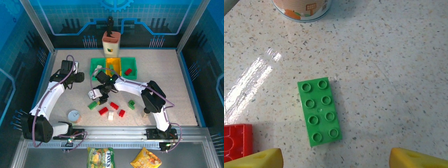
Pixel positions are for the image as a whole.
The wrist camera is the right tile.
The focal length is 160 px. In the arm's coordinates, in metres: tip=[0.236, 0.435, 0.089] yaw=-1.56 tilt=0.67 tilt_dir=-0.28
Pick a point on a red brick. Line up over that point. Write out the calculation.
Red brick: pixel (225, 144)
Spot straight below the gripper: (322, 145)
Offset right in the picture: about -0.084 m
Offset up in the picture: about 0.003 m
Picture right, in the arm's axes = (cos(yaw), sin(yaw)) = (cos(-1.56), sin(-1.56)) = (0.011, -1.000)
Picture up, in the arm's axes = (-sin(yaw), cos(yaw)) = (1.000, 0.011)
Move = offset right * picture right + offset up * picture up = -0.084 * (0.011, -1.000) + 0.003 * (1.000, 0.011) = (0.002, 0.084) m
New position = tip + move = (0.236, 0.435) + (0.002, 0.084) = (0.238, 0.519) m
Distance to move = sqrt(0.002^2 + 0.084^2) = 0.084 m
Lined up to begin with (within 0.02 m)? 0.084 >= 0.02, so no
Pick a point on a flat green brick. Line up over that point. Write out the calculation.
Flat green brick: pixel (320, 111)
Spot straight below the gripper: (322, 145)
Offset right in the picture: about -0.004 m
Offset up in the picture: about 0.032 m
Picture right, in the arm's axes = (cos(yaw), sin(yaw)) = (cos(-1.56), sin(-1.56)) = (0.011, -1.000)
Picture up, in the arm's axes = (-sin(yaw), cos(yaw)) = (1.000, 0.011)
Move = offset right * picture right + offset up * picture up = -0.004 * (0.011, -1.000) + 0.032 * (1.000, 0.011) = (0.032, 0.004) m
New position = tip + move = (0.236, 0.435) + (0.032, 0.004) = (0.268, 0.439) m
Distance to move = sqrt(0.032^2 + 0.004^2) = 0.032 m
Lined up to begin with (within 0.02 m)? 0.032 >= 0.02, so no
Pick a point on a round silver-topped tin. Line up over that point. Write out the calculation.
Round silver-topped tin: pixel (301, 8)
Spot straight below the gripper: (322, 145)
Offset right in the picture: about -0.023 m
Offset up in the picture: about 0.140 m
Picture right, in the arm's axes = (cos(yaw), sin(yaw)) = (cos(-1.56), sin(-1.56)) = (0.011, -1.000)
Picture up, in the arm's axes = (-sin(yaw), cos(yaw)) = (1.000, 0.011)
Move = offset right * picture right + offset up * picture up = -0.023 * (0.011, -1.000) + 0.140 * (1.000, 0.011) = (0.140, 0.025) m
New position = tip + move = (0.236, 0.435) + (0.140, 0.025) = (0.376, 0.460) m
Distance to move = sqrt(0.140^2 + 0.025^2) = 0.142 m
Lined up to begin with (within 0.02 m)? 0.142 >= 0.02, so no
